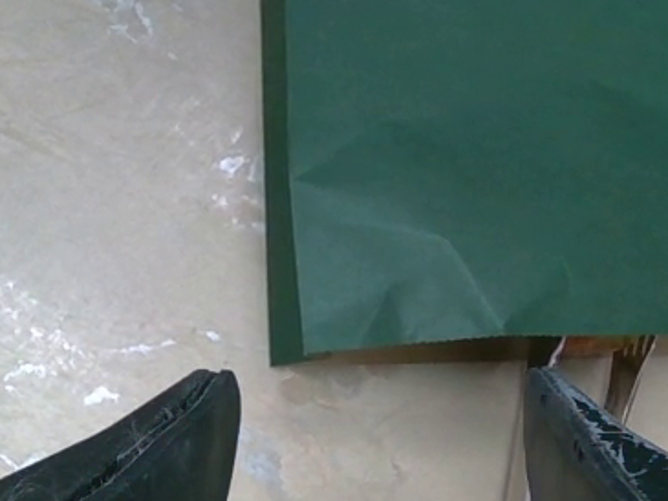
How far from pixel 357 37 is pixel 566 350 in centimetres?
17.9

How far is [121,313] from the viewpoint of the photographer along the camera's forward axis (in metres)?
0.347

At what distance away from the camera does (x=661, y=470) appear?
0.301 feet

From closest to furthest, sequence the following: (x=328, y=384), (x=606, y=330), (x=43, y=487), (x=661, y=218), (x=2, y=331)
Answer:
(x=43, y=487) < (x=606, y=330) < (x=661, y=218) < (x=2, y=331) < (x=328, y=384)

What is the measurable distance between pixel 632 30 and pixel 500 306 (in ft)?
0.485

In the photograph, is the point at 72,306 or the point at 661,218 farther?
the point at 72,306

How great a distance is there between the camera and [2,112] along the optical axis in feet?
1.161

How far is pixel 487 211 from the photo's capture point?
0.290 meters

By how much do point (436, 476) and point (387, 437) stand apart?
0.029m

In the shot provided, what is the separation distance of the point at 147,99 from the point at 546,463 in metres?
0.292

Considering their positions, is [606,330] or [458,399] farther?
[458,399]

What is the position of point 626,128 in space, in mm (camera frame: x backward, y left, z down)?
(-318, -122, -51)

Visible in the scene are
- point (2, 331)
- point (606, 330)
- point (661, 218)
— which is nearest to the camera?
point (606, 330)

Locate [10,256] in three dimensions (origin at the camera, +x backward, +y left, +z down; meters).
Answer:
(-0.342, 0.133, 0.003)

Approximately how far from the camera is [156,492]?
102 mm

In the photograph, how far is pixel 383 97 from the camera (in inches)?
11.88

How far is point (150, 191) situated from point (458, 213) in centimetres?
14.6

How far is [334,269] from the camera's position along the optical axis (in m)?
0.283

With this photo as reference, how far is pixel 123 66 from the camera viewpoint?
369 mm

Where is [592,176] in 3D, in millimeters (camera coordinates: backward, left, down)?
(-306, -103, -30)

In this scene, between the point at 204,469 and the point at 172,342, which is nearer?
the point at 204,469

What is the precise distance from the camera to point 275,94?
1.017 ft

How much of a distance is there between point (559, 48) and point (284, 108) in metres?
0.119
